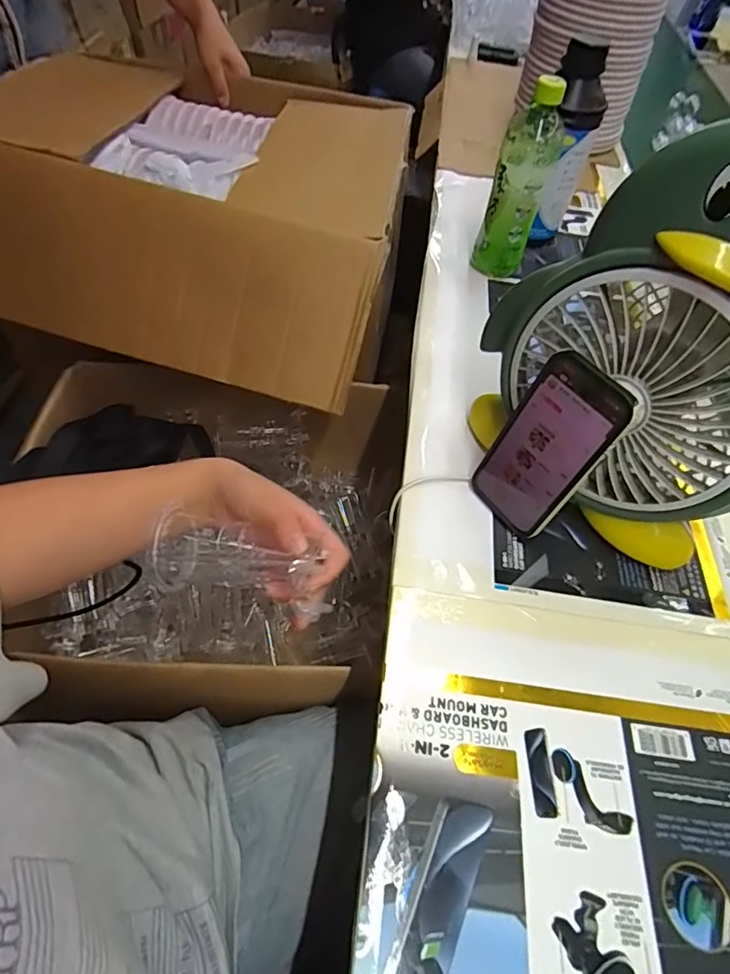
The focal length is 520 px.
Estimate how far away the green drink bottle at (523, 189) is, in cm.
62.4
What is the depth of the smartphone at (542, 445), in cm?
41.6
